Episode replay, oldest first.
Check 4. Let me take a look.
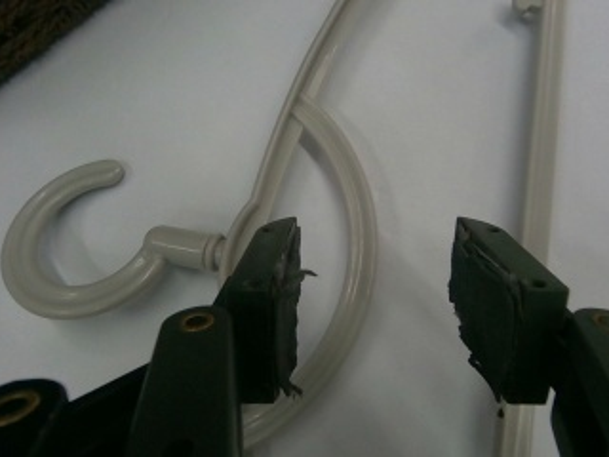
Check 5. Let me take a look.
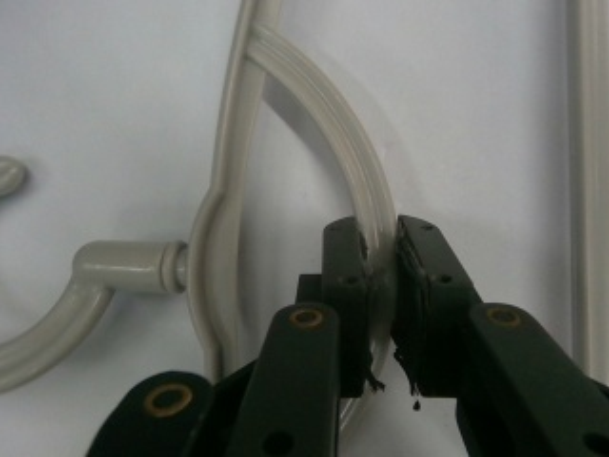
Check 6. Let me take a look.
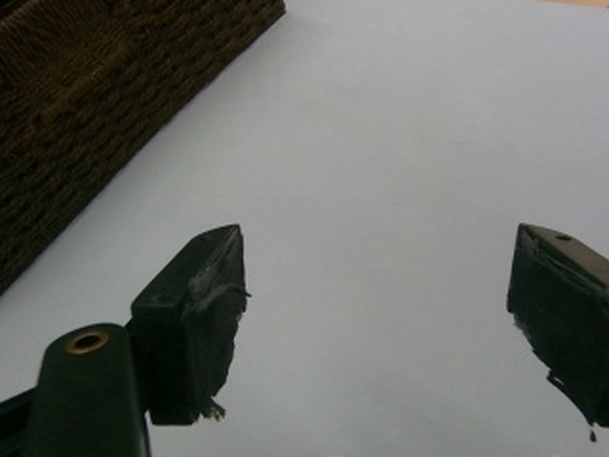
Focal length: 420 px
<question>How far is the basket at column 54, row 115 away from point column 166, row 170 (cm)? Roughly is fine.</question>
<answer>8 cm</answer>
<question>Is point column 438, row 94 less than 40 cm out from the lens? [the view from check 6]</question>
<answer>Yes</answer>
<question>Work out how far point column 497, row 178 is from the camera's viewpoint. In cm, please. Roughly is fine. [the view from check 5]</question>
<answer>11 cm</answer>
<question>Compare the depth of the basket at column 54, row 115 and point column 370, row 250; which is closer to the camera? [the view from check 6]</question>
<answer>Point column 370, row 250</answer>
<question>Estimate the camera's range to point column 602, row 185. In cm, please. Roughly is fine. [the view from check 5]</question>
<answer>9 cm</answer>
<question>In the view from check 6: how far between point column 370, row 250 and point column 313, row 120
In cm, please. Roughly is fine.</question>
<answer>12 cm</answer>
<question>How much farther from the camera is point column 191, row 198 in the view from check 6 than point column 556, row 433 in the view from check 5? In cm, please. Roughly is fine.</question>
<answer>26 cm</answer>
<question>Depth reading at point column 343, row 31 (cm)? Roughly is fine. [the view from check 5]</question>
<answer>12 cm</answer>
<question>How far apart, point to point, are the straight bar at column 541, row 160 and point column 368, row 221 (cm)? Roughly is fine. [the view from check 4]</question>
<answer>7 cm</answer>
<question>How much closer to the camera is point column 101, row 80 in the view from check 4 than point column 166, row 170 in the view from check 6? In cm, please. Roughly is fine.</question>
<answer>15 cm</answer>
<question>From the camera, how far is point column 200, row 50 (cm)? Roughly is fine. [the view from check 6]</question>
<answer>35 cm</answer>
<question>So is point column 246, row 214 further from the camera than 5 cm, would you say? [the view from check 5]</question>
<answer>Yes</answer>
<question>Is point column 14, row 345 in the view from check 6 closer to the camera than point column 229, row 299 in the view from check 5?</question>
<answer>No</answer>
